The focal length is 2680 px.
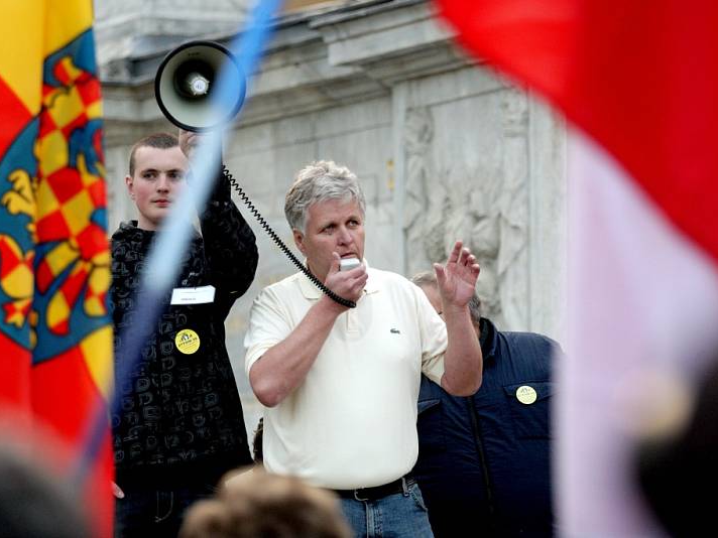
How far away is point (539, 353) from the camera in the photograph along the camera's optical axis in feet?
29.3

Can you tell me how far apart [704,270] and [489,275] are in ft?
32.3

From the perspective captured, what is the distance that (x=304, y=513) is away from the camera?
3.59 m

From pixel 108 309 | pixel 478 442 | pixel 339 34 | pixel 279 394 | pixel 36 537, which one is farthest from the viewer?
pixel 339 34

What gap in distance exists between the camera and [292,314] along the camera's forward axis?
757 cm

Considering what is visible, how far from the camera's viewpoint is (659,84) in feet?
13.0

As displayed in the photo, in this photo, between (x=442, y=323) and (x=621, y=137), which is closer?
(x=621, y=137)

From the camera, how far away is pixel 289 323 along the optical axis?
756 centimetres

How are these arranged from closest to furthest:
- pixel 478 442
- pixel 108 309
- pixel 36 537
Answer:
1. pixel 36 537
2. pixel 108 309
3. pixel 478 442

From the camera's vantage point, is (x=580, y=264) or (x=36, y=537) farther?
(x=580, y=264)

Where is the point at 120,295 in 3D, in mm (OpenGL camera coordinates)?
(-682, -76, -7673)

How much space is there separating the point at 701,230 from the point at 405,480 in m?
3.58

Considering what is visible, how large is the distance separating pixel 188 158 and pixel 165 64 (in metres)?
0.44

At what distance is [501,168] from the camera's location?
13789mm

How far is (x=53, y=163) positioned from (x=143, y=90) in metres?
10.9

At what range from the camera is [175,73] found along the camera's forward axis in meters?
6.89

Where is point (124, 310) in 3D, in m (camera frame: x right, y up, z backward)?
(-0.67, -0.12, -7.63)

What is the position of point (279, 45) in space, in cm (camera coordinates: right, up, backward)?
(-46, 131, -1568)

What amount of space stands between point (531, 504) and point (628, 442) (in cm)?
559

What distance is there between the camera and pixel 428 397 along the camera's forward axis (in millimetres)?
8748

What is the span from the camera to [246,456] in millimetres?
7663

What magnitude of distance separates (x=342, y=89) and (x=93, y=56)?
30.8 feet

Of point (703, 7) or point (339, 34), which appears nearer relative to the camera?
point (703, 7)
